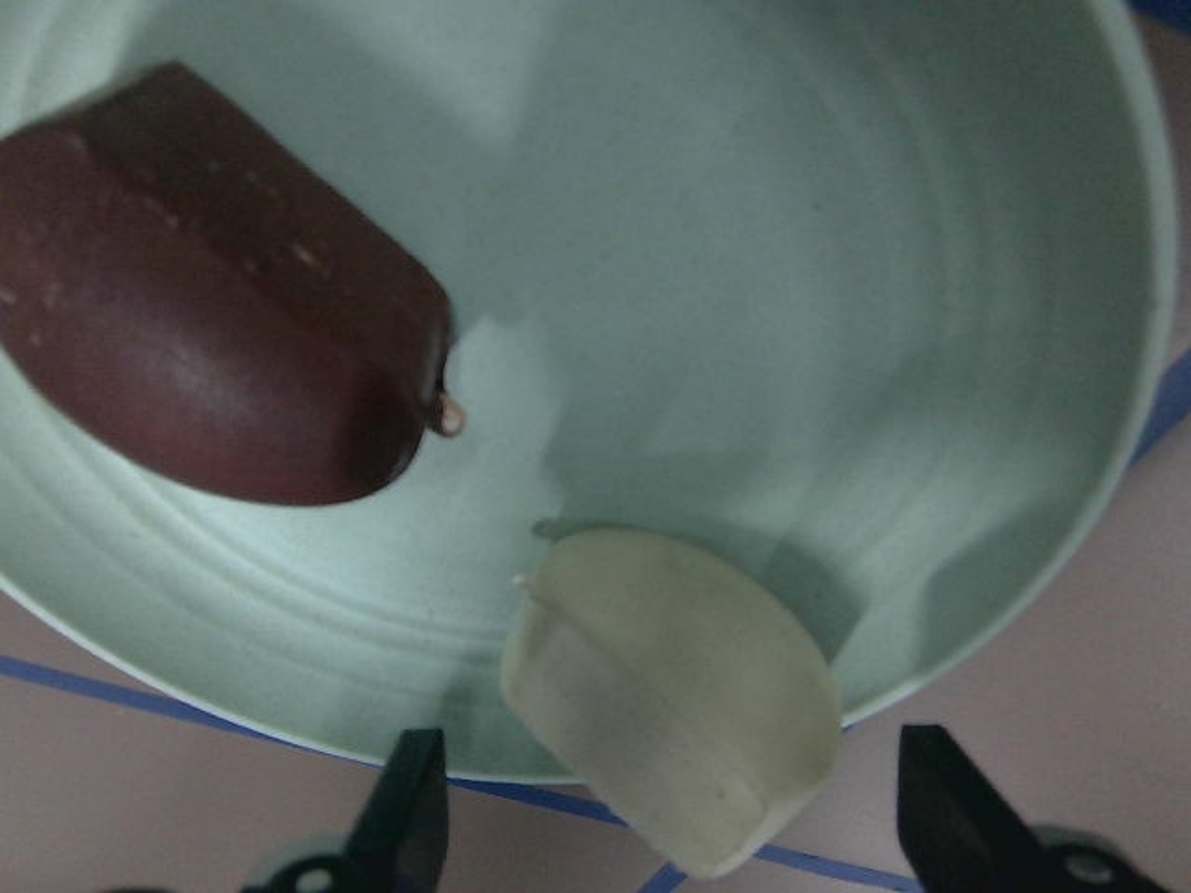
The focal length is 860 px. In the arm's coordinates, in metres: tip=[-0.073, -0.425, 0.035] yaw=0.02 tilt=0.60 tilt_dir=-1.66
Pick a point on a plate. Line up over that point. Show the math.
Plate: at (808, 278)
Where the gripper would land: (667, 758)
Gap right in the picture ~ 0.019 m
Gap up in the picture ~ 0.082 m
Picture right, in the arm's axes = (cos(yaw), sin(yaw)) = (cos(0.02), sin(0.02)) = (1.000, 0.020)
Picture up, in the arm's axes = (-sin(yaw), cos(yaw)) = (-0.020, 1.000)
Move = gap right * picture right + gap up * picture up = 0.019 * (1.000, 0.020) + 0.082 * (-0.020, 1.000) = (0.017, 0.082) m
Target = tip + move = (-0.073, -0.425) + (0.017, 0.082) = (-0.056, -0.343) m
Length of the move = sqrt(0.017**2 + 0.082**2) = 0.084 m
Lined up before moving (within 0.02 m)? 0.084 >= 0.02, so no
